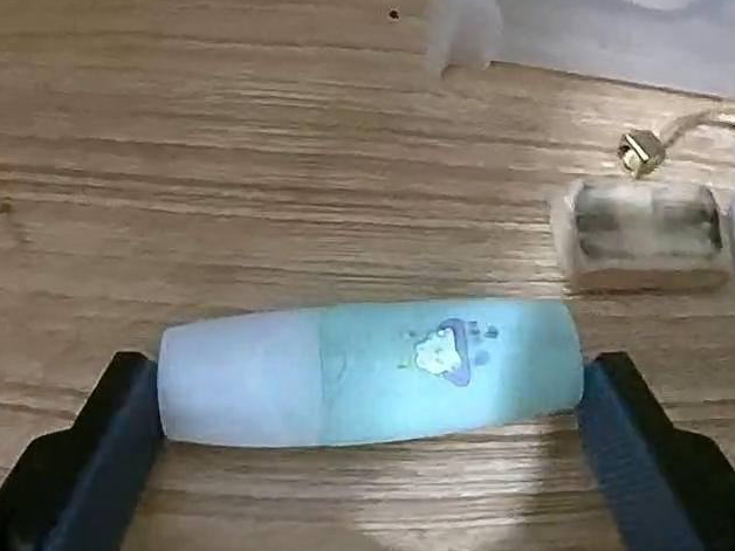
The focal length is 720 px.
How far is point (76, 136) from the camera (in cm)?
15.7
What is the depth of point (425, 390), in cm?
10.8
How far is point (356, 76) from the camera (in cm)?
17.8
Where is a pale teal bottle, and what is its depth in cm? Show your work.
Pixel: (369, 387)
Opposite edges: (363, 304), (375, 443)
Span in pixels = √((375 - 363)² + (443 - 304)²) = 140 px
Physical span ≈ 2.2 cm
Distance from the camera = focal length · physical span / span in pixels = 720 · 2.2 / 140 = 11.3 cm
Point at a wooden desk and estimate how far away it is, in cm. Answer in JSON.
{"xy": [23, 128], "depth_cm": 15.6}
